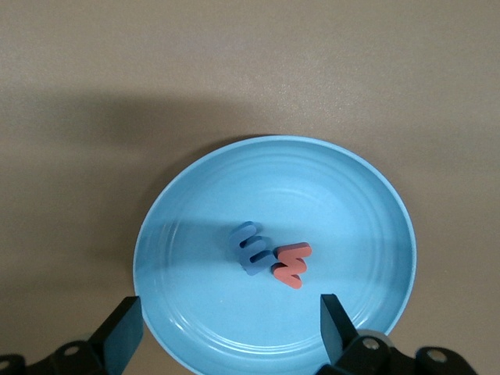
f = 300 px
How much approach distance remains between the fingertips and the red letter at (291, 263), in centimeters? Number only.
5.7
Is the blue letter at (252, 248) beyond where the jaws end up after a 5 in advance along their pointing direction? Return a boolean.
false
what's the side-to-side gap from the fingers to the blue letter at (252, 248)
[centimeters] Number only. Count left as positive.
-1.2
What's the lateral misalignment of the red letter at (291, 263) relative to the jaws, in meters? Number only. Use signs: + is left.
-0.041
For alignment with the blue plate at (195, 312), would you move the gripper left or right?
left
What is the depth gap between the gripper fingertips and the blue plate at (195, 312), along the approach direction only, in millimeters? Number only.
62
